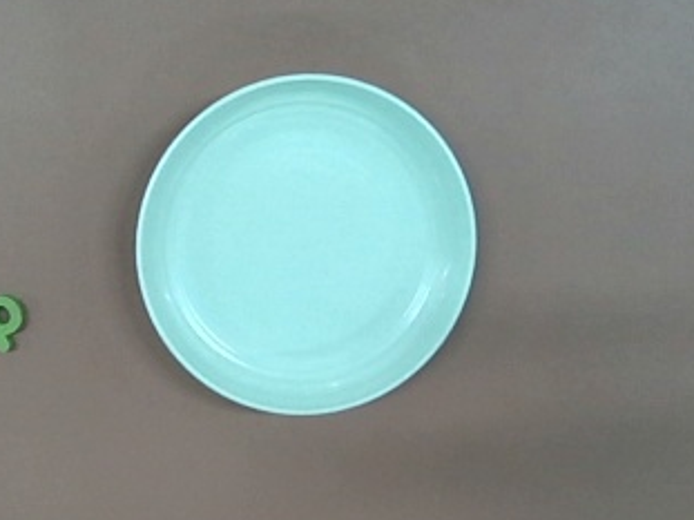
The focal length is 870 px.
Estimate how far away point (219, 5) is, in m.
0.49
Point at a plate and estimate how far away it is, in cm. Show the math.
Pixel: (306, 239)
Edges: (306, 74), (306, 413)
Size in pixels = 413 - 74 = 339 px
Actual size ≈ 19.9 cm
Distance = focal length × actual size / size in pixels = 870 × 19.9 / 339 = 51.1 cm
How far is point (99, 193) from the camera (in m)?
0.52
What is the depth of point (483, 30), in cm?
49.9
